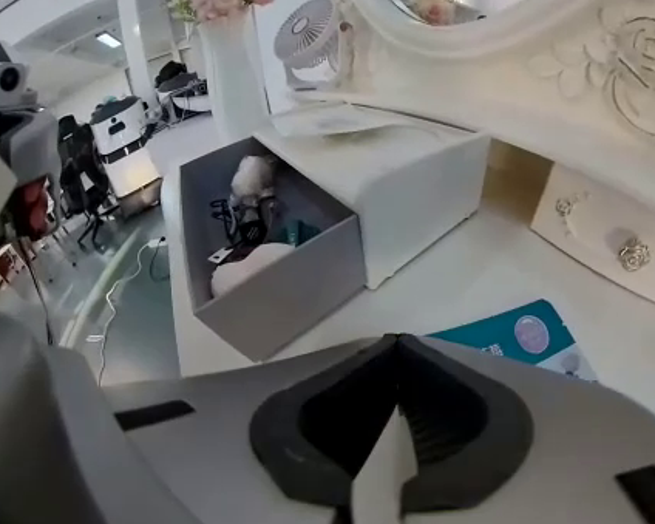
What is the distance between the camera and the packet at pixel [521, 333] (centimetres)? Number only.
11
Could you figure out which of the surface at [458, 197] and the surface at [536, 319] is farther away?
surface at [458, 197]
which one is more distant the box at pixel [280, 286] or the surface at [533, 85]
surface at [533, 85]
So how far is the packet at pixel [521, 333] from the box at pixel [280, 286] (centimetres)? Number only.
15
Find the depth of the surface at [612, 167]. Give it in centimetres. Number only.
8
Compute the depth of the surface at [405, 155] in camera coordinates. Give it in centimetres. Number only.
15
